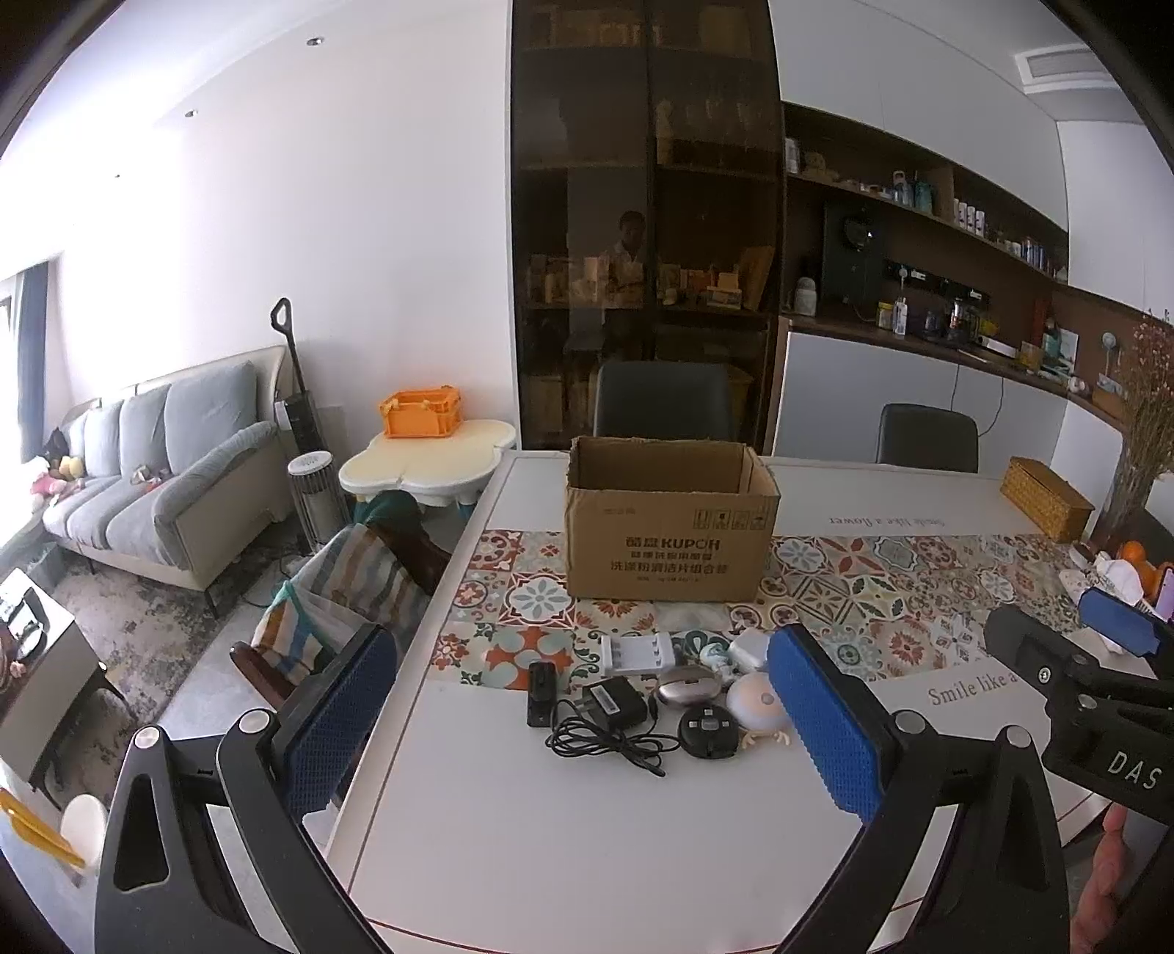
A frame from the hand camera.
Does the cardboard box at (662, 518) stretch wider than 0.1 metres? Return a boolean.
true
Estimate depth: the cardboard box at (662, 518). I need it in m. Number only.
0.473
